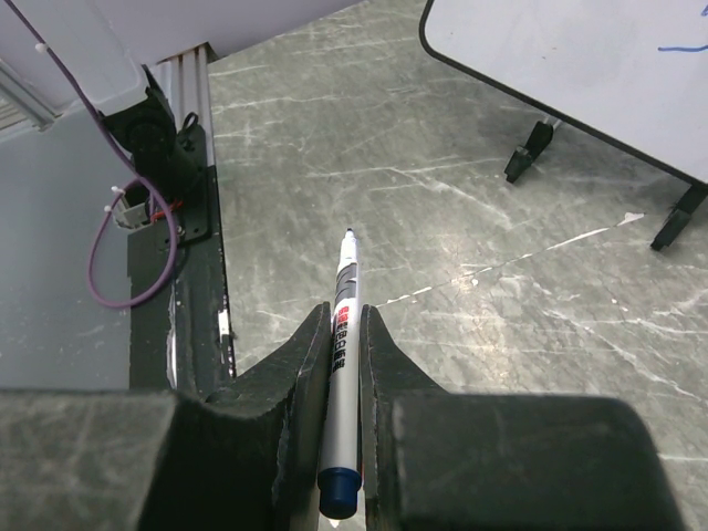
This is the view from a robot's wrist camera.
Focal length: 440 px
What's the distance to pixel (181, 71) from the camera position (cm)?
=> 70.8
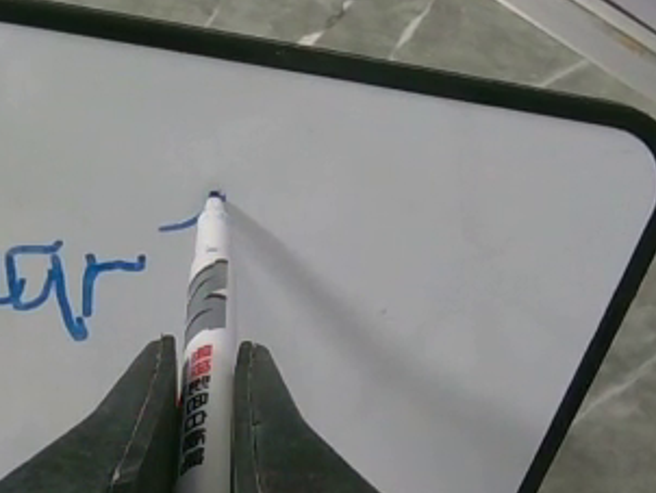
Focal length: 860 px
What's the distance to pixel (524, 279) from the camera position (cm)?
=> 23.9
